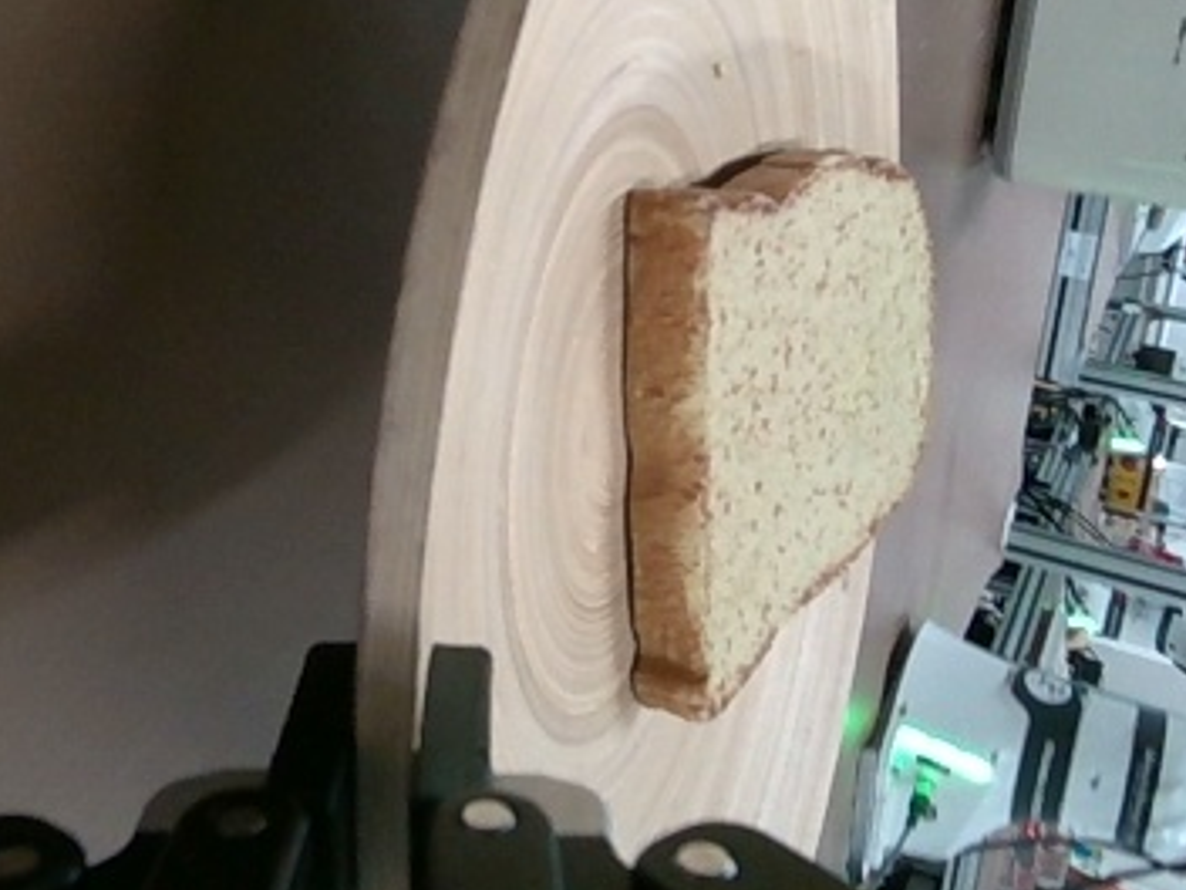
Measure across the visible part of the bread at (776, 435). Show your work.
Physical size ≈ 10.3 cm
Opposite edges: (776, 150), (776, 635)
Apparent size = 635 - 150 = 485 px
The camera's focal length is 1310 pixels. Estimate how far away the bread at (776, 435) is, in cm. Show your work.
Depth = focal length · physical size / apparent size = 1310 · 10.3 / 485 = 27.8 cm
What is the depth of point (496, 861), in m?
0.112
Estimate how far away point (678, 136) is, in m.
0.251
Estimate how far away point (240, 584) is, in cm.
27.8
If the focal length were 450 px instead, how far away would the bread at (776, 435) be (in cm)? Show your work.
Depth = focal length · physical size / apparent size = 450 · 10.3 / 485 = 9.6 cm
